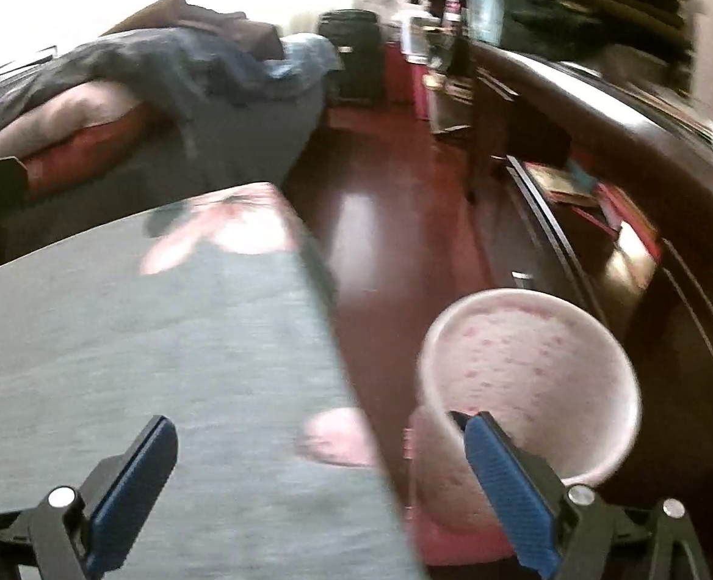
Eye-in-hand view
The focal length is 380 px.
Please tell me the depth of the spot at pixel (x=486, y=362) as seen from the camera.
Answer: 43.8 cm
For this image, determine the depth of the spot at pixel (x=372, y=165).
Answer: 174.6 cm
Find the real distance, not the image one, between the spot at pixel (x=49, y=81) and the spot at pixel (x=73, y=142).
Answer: 15.2 cm
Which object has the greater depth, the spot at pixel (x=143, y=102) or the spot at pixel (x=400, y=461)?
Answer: the spot at pixel (x=400, y=461)
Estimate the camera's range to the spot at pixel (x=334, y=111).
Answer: 248.1 cm
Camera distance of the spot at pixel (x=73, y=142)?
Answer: 45.4 cm
